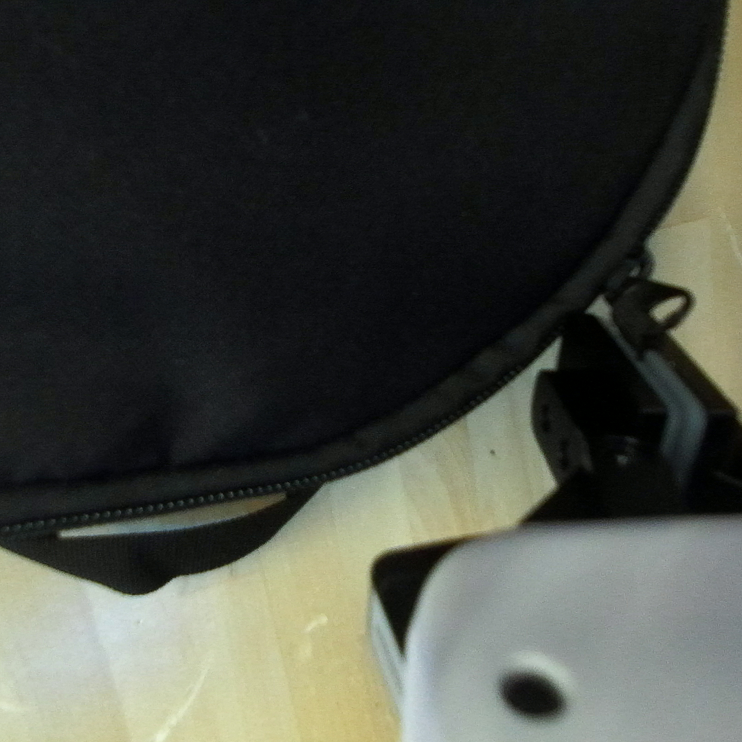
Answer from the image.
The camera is 22.2 centimeters above the table.
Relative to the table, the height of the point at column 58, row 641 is 0.0 centimeters.
